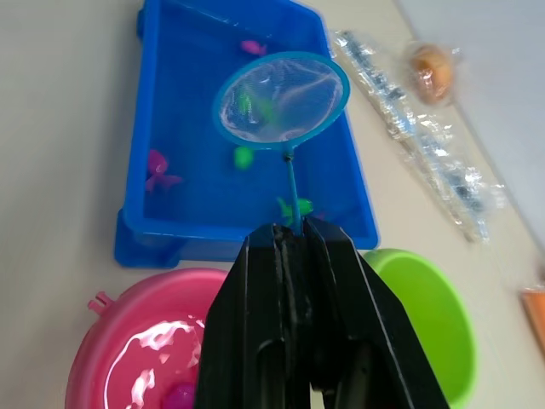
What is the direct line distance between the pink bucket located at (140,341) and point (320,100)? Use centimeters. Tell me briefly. distance from the pink bucket located at (140,341) to point (320,100) is roughly 17.0 centimeters
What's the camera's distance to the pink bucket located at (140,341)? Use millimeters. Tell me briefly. The estimated depth of the pink bucket located at (140,341) from the camera is 191 millimeters.
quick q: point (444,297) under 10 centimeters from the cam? no
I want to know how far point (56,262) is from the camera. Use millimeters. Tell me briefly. The distance from the camera to point (56,262) is 231 millimeters.
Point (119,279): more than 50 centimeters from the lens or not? no
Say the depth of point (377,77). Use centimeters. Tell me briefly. Point (377,77) is at a depth of 53.0 centimeters.
